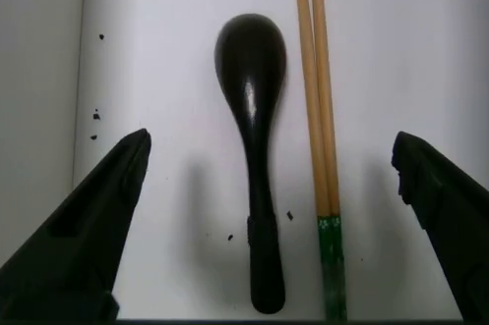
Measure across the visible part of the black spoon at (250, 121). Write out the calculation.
True size: about 15.2 cm
Endpoints: (250, 14), (250, 290)
Apparent size = 290 - 14 = 276 px
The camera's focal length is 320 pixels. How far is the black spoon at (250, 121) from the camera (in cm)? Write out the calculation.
Depth = focal length * true size / apparent size = 320 * 15.2 / 276 = 17.6 cm
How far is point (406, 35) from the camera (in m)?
0.176
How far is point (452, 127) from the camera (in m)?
0.171
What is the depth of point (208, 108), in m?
0.188
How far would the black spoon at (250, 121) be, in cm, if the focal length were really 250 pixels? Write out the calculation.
Depth = focal length * true size / apparent size = 250 * 15.2 / 276 = 13.8 cm
